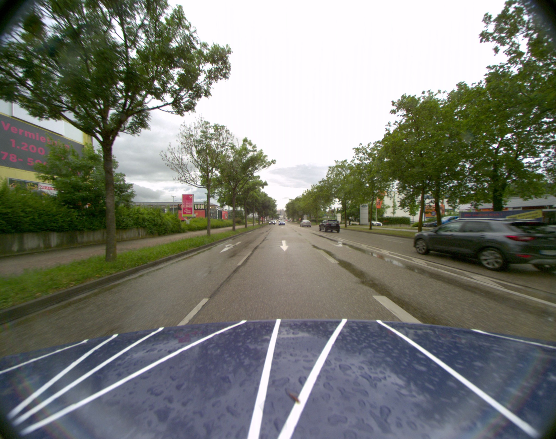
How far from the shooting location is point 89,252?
9.77 m

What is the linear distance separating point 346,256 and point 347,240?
679 cm

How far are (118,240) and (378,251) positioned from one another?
16556 mm

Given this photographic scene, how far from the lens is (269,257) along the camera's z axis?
8743mm

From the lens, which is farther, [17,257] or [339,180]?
[339,180]

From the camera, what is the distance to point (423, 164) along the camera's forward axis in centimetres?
1728

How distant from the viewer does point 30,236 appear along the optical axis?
29.2 ft

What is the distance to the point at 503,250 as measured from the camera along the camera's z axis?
16.9 ft

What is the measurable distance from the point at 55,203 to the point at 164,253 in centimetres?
720

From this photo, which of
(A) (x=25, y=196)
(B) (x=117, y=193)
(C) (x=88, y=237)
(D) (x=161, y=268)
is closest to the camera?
(D) (x=161, y=268)

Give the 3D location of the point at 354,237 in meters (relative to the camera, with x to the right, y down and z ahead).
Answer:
(6.61, 1.41, 17.24)

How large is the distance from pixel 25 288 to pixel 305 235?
17.8m

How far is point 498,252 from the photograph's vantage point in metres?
5.34

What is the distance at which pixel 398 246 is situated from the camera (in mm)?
11393

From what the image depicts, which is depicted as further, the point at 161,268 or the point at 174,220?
the point at 174,220

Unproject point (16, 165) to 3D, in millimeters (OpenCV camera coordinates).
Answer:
(-21519, -4629, 15989)

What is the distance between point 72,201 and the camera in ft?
34.0

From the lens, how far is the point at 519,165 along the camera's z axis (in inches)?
554

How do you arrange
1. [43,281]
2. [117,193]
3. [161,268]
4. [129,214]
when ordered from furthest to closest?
[129,214]
[117,193]
[161,268]
[43,281]

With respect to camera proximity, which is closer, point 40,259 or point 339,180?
point 40,259

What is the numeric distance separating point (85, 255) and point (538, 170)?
32086mm

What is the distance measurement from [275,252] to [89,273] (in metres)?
6.77

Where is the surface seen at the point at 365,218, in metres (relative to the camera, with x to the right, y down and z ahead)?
(18.50, -0.77, 41.79)
